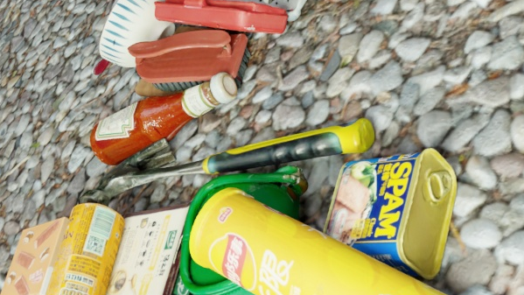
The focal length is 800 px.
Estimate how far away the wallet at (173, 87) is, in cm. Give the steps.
Opposite edges: (198, 27), (145, 97)
Actual size across the view ~ 11.4 cm
Apparent size = sqrt((198 - 145)**2 + (97 - 27)**2) = 88 px
Depth = focal length * actual size / apparent size = 800 * 11.4 / 88 = 103.6 cm
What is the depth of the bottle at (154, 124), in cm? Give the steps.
Opposite edges: (91, 149), (235, 81)
Actual size across the view ~ 18.8 cm
Apparent size = sqrt((235 - 91)**2 + (149 - 81)**2) = 159 px
Depth = focal length * actual size / apparent size = 800 * 18.8 / 159 = 94.6 cm
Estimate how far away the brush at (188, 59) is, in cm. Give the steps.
Opposite edges: (129, 51), (247, 41)
Actual size across the view ~ 14.1 cm
Apparent size = sqrt((247 - 129)**2 + (51 - 41)**2) = 118 px
Depth = focal length * actual size / apparent size = 800 * 14.1 / 118 = 95.6 cm
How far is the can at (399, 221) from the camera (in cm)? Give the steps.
Opposite edges: (327, 214), (452, 214)
Actual size across the view ~ 10.2 cm
Apparent size = 452 - 327 = 125 px
Depth = focal length * actual size / apparent size = 800 * 10.2 / 125 = 65.3 cm
